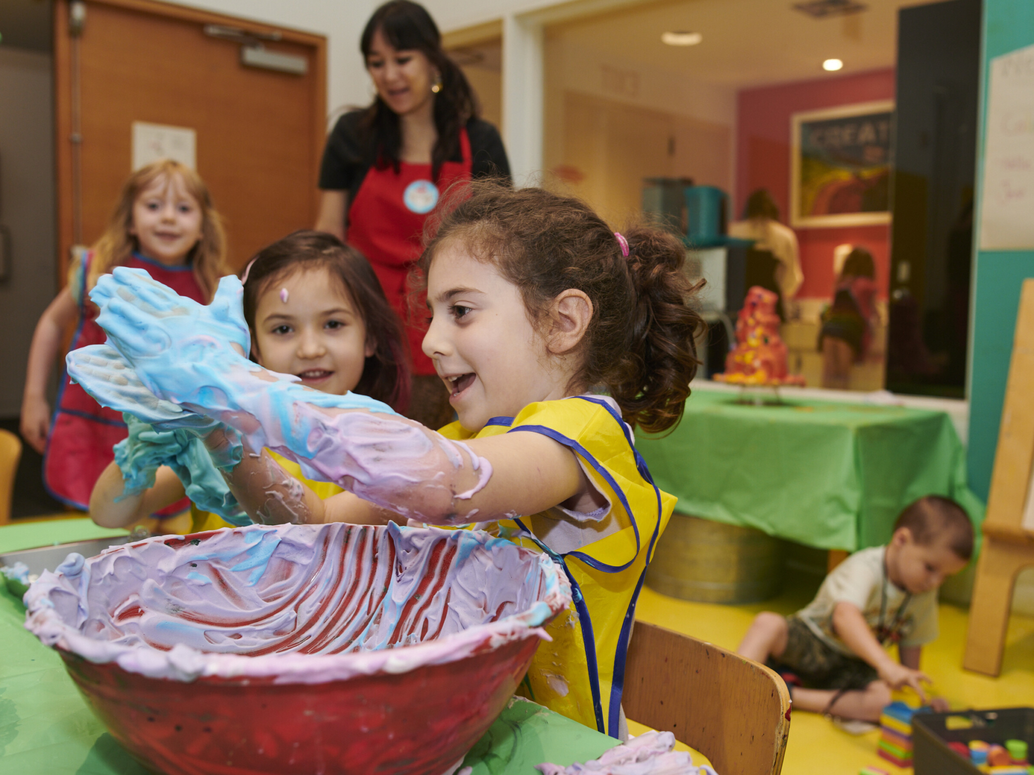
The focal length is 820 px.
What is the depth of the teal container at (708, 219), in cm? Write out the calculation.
Opposite edges: (705, 185), (705, 247)
Real span ≈ 24.5 cm
Span in the image = 247 - 185 = 62 px
Depth = focal length · real span / span in the image = 820 · 24.5 / 62 = 324.0 cm
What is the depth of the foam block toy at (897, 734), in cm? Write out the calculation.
Opposite edges: (901, 701), (896, 765)
Real span ≈ 12.9 cm
Span in the image = √((901 - 896)² + (765 - 701)²) = 64 px
Depth = focal length · real span / span in the image = 820 · 12.9 / 64 = 165.3 cm
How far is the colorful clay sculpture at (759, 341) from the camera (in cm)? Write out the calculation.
Opposite edges: (757, 285), (757, 385)
Real span ≈ 32.1 cm
Span in the image = 385 - 285 = 100 px
Depth = focal length · real span / span in the image = 820 · 32.1 / 100 = 263.2 cm
